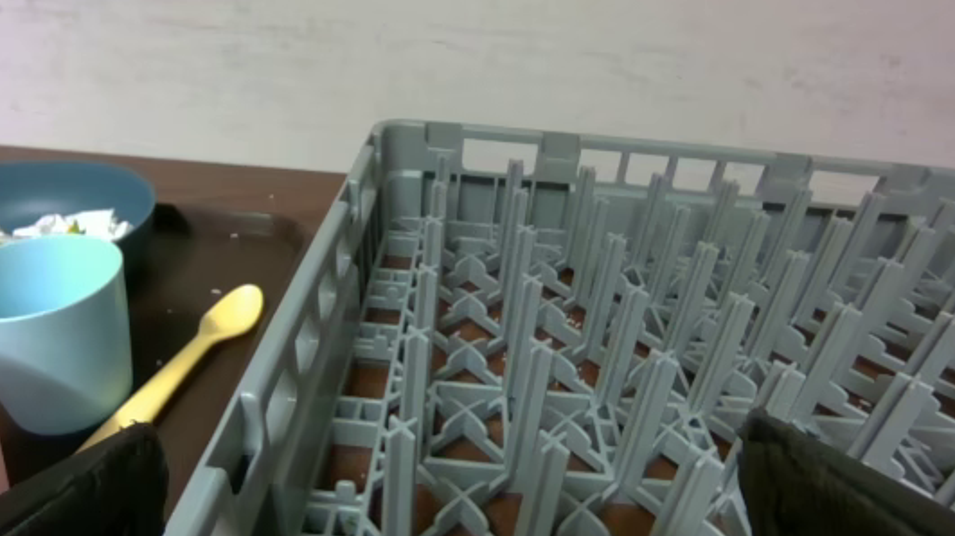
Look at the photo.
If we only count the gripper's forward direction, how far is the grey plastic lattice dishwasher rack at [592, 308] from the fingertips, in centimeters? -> 24.7 centimeters.
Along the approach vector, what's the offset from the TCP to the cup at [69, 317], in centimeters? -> 15.3 centimeters.
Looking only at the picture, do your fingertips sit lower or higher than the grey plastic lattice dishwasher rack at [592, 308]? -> Lower.
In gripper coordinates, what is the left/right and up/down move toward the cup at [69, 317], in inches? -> 6.6 inches to the left / 2.4 inches down.
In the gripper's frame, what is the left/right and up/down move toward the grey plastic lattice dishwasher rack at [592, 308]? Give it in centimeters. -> 9.3 centimeters to the right / 10.9 centimeters down.
